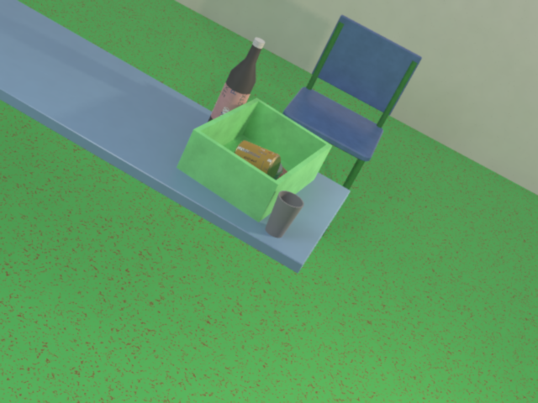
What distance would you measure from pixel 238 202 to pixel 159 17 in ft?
11.660

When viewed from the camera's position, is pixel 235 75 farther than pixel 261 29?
No

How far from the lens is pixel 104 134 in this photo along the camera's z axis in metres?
2.416

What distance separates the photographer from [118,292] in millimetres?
3400

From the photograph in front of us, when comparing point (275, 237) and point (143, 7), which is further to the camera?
point (143, 7)

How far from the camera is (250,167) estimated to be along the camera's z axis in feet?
7.686

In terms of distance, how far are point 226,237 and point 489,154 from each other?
250.7cm

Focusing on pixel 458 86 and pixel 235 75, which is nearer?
pixel 235 75

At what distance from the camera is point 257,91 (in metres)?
5.421

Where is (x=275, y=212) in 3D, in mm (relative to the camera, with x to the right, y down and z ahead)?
(16, 28, 2325)

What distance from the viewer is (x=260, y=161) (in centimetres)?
244.6

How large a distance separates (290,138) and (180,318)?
1032 mm

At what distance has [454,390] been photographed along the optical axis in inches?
149.07

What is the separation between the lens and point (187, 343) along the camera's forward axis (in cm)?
332.9

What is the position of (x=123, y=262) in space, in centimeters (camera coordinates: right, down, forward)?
(-54.7, 23.0, 356.2)

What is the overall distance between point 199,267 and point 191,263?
3.7 cm

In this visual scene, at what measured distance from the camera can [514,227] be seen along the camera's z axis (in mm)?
5378
